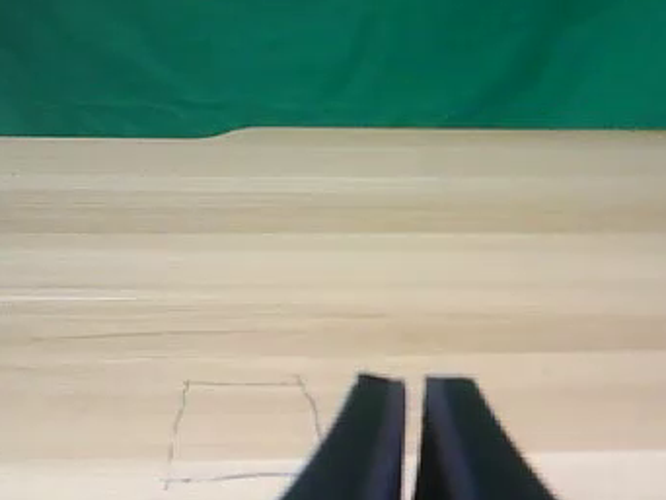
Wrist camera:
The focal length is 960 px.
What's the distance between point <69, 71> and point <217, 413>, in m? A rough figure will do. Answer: 0.69 m.
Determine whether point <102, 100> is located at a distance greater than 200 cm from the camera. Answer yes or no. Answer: No.
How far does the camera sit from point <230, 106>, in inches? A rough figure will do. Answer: 43 in.
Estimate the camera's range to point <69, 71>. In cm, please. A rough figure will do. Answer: 107 cm.
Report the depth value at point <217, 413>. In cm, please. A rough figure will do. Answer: 48 cm.
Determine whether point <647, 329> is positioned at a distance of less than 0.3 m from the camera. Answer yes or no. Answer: No.
